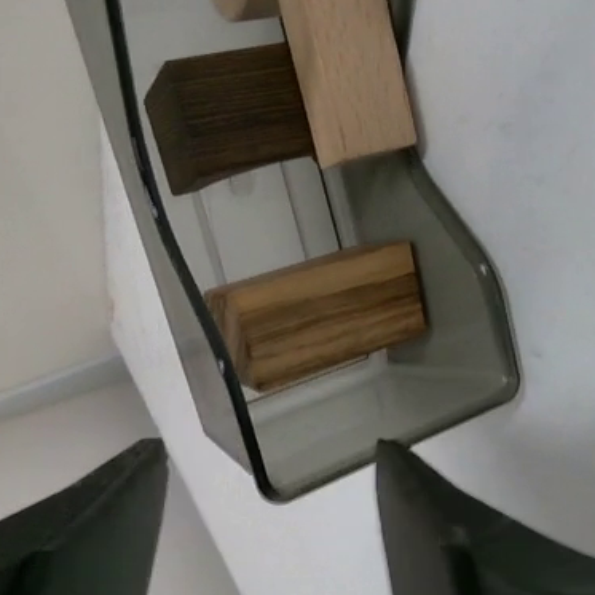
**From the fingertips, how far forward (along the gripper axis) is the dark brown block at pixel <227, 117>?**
7.5 cm.

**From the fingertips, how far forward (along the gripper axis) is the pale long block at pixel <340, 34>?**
8.7 cm.

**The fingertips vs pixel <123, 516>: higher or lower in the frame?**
Higher.

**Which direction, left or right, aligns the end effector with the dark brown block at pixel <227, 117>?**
Left.

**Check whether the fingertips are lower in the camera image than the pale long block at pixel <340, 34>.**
Yep.

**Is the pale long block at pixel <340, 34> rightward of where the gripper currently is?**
Yep.

